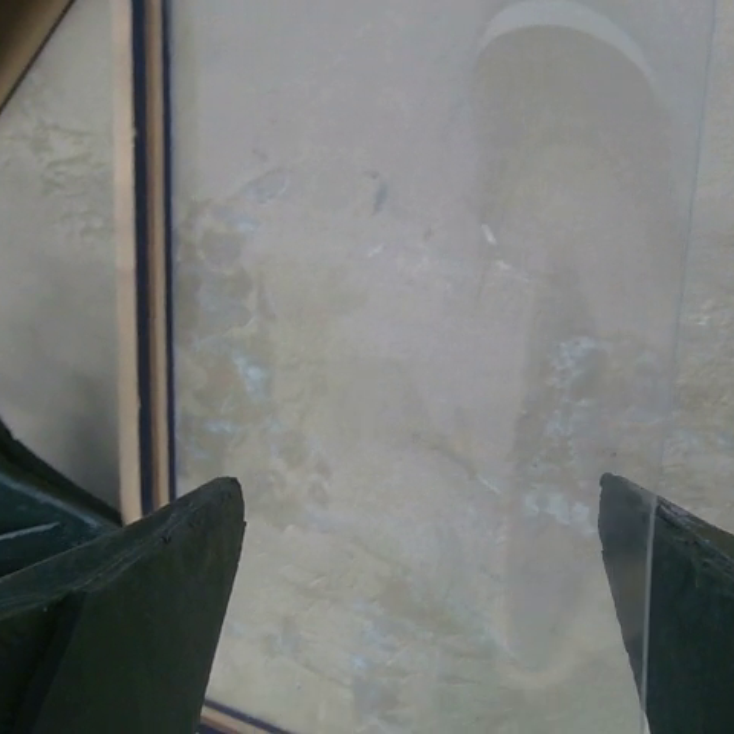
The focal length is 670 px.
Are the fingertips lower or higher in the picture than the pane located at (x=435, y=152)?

The fingertips are lower in the picture.

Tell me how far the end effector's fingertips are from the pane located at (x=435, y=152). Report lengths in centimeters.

Around 16.7 cm to the pane located at (x=435, y=152).

